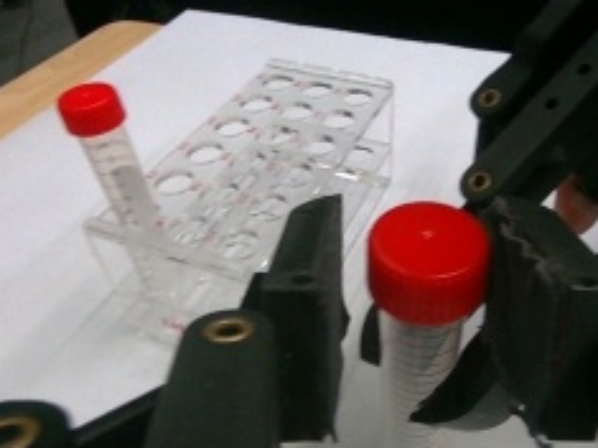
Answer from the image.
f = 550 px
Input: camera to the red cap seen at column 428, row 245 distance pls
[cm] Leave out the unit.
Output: 9.0
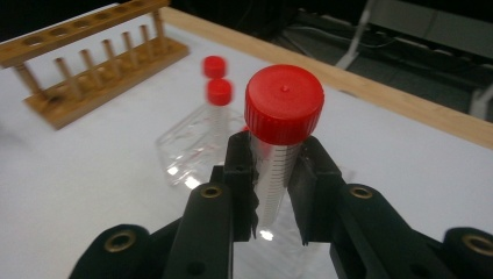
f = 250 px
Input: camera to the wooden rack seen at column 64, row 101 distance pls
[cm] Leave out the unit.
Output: 32.6
